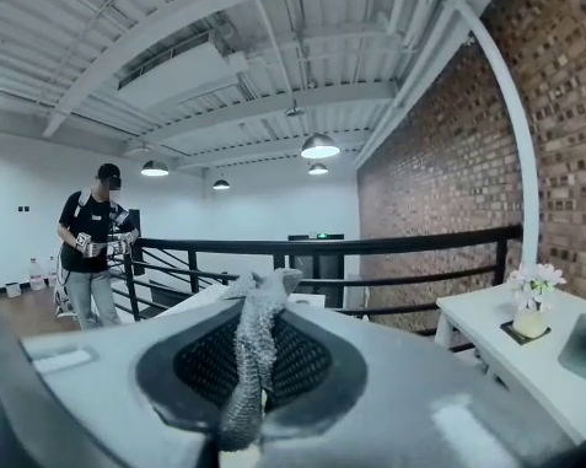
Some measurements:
<question>What's the as-the-crow-flies distance from the spot at pixel (x=418, y=150) to the spot at pixel (x=134, y=205)? In metres, please. Answer in JSON.</question>
<answer>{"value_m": 5.58}</answer>
<question>Estimate the distance from the camera to the spot at pixel (x=134, y=205). In metres, please. Answer in JSON.</question>
<answer>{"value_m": 3.40}</answer>
<question>between the spot at pixel (x=207, y=178) and the spot at pixel (x=376, y=70) which is further from camera
Answer in JSON.</question>
<answer>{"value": "spot at pixel (x=207, y=178)"}</answer>
<question>The spot at pixel (x=215, y=214) is how far from the spot at pixel (x=355, y=273)? In metres, please. Answer in JSON.</question>
<answer>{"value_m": 5.56}</answer>
<question>I want the one farther from the camera, the spot at pixel (x=418, y=150) or the spot at pixel (x=318, y=220). Answer in JSON.</question>
<answer>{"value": "spot at pixel (x=318, y=220)"}</answer>
<question>Compute the norm of the vector from the spot at pixel (x=376, y=70) to the spot at pixel (x=207, y=178). In metres, please. Answer in JSON.</question>
<answer>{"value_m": 5.78}</answer>
